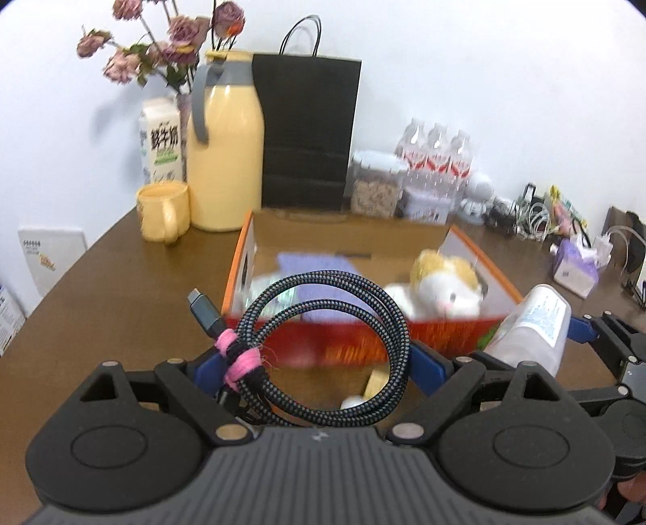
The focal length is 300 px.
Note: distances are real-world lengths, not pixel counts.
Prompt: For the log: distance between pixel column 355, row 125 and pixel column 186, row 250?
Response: 479 mm.

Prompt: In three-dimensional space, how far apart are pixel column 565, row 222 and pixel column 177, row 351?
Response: 992 mm.

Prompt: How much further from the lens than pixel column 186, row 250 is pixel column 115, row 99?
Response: 124 mm.

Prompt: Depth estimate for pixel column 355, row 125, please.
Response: 655 mm.

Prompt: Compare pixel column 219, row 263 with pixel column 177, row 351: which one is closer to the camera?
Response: Pixel column 177, row 351.

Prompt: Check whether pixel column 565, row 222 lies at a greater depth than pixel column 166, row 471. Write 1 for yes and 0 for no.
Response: 1

